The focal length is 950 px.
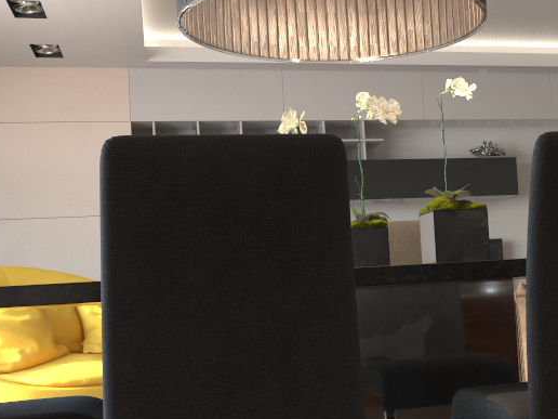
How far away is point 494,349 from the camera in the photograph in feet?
8.08

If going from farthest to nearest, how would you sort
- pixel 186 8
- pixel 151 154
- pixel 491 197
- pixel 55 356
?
pixel 491 197
pixel 55 356
pixel 186 8
pixel 151 154

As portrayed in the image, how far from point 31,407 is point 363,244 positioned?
0.87m

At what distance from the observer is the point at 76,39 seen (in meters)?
6.75

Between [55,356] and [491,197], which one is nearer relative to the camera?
[55,356]

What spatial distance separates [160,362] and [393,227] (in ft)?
6.67

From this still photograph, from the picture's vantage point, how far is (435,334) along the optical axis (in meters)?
2.45

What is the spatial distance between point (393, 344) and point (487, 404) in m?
0.63

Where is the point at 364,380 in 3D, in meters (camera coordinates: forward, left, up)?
(2.42, -0.21, -0.44)

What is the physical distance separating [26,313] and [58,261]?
6.24 ft

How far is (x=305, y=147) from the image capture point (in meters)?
1.53

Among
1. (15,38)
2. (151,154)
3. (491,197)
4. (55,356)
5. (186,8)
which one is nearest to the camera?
(151,154)

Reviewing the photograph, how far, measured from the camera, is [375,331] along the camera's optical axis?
2.43 metres

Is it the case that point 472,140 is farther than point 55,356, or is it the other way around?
point 472,140

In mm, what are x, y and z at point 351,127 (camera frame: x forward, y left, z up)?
(8018, -607, 686)

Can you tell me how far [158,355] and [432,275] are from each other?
69 cm

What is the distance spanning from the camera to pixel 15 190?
737cm

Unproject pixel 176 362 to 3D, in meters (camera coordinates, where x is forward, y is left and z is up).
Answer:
(1.53, 0.16, -0.24)

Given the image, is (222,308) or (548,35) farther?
(548,35)

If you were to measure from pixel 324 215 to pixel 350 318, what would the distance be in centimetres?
18

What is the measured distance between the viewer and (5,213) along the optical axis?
24.1ft

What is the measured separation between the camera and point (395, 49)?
283 centimetres

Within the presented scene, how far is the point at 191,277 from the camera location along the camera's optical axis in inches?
60.2
